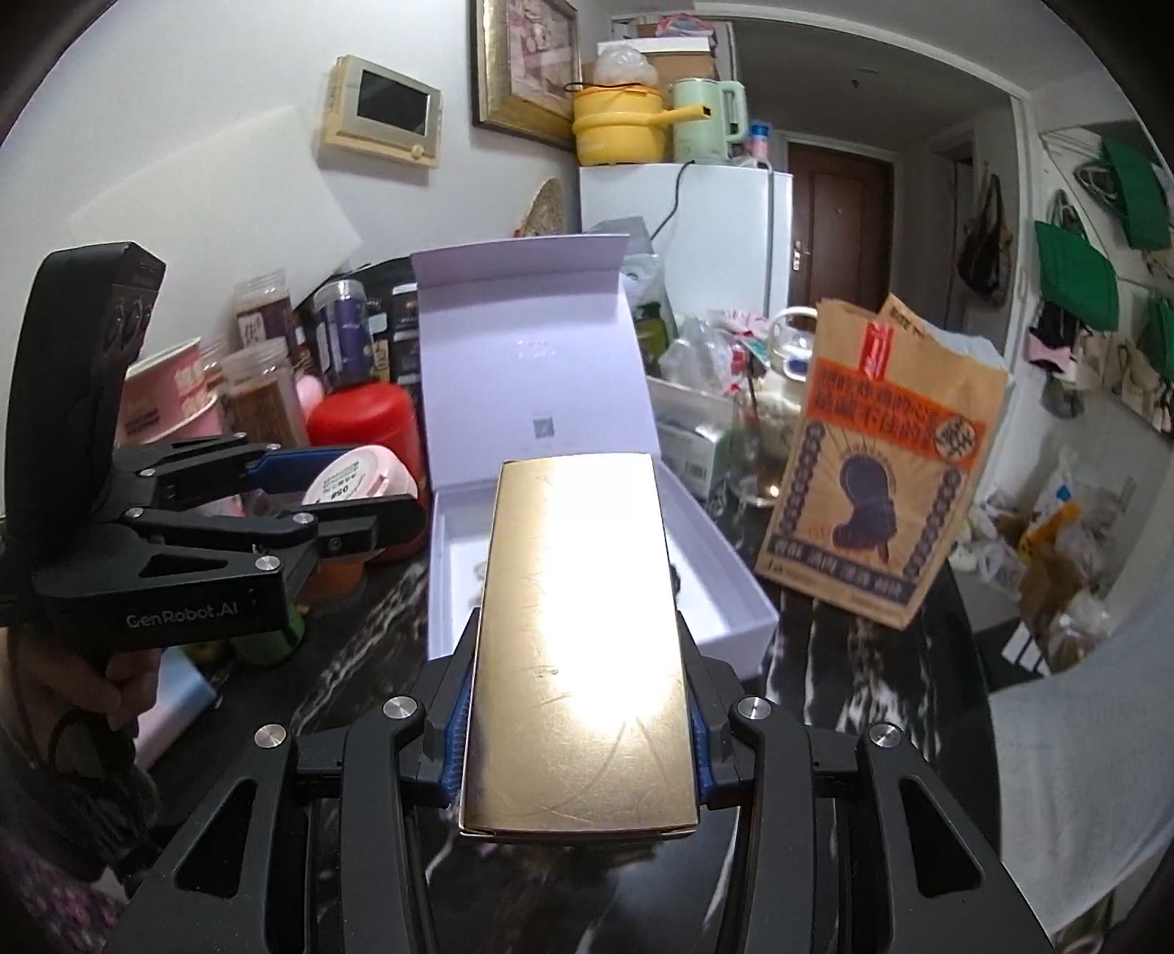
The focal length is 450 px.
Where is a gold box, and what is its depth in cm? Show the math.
Pixel: (580, 638)
Edges: (475, 649), (679, 645)
Size in the image = sqrt((679 - 475)^2 + (649 - 645)^2) = 204 px
Actual size: about 4.4 cm
Depth = focal length * actual size / size in the image = 450 * 4.4 / 204 = 9.7 cm
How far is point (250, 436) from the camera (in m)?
0.285
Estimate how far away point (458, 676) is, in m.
0.087
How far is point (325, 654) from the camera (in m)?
0.314
